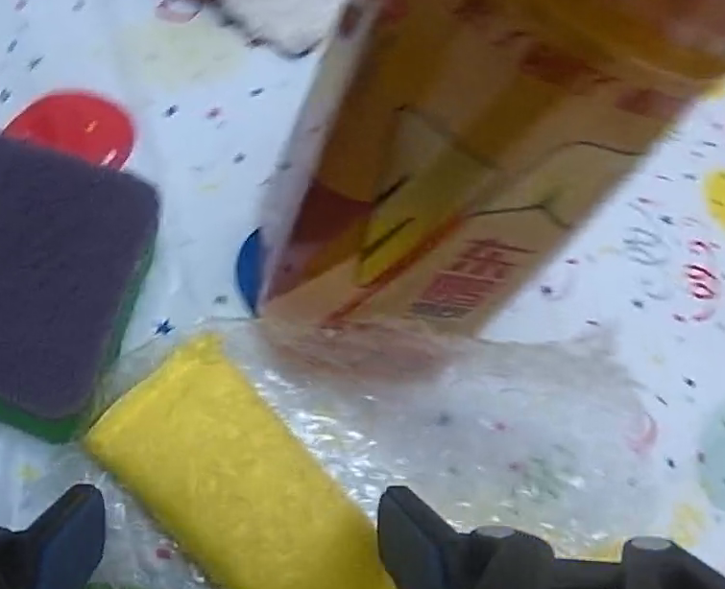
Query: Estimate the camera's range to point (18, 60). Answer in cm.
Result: Estimated at 20.7 cm.
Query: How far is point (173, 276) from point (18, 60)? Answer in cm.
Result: Around 9.4 cm, point to point.
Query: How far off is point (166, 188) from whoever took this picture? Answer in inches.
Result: The depth is 8.1 in.
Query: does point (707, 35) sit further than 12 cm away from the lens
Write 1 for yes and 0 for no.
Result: 0
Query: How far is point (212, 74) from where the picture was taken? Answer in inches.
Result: Somewhere near 9.0 in.
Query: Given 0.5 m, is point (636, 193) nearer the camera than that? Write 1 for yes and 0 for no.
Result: 1
